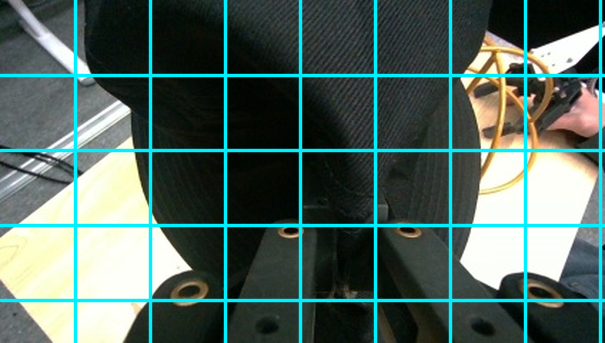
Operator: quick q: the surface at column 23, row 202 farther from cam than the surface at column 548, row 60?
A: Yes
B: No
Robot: A
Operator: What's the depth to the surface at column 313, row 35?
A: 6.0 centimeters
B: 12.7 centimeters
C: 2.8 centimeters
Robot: A
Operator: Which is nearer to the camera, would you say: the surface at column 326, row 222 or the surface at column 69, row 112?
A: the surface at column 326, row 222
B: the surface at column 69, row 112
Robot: A
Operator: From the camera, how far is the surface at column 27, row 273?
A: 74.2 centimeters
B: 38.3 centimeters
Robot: B
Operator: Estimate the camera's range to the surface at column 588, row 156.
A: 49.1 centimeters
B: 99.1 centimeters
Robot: A
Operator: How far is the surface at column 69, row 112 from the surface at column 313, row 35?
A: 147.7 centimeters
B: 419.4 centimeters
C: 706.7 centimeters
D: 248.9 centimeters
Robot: A
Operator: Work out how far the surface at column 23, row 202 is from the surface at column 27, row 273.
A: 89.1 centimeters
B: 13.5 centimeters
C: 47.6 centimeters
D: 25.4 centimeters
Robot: A
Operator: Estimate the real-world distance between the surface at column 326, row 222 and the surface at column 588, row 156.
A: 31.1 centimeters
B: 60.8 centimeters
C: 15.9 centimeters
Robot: B
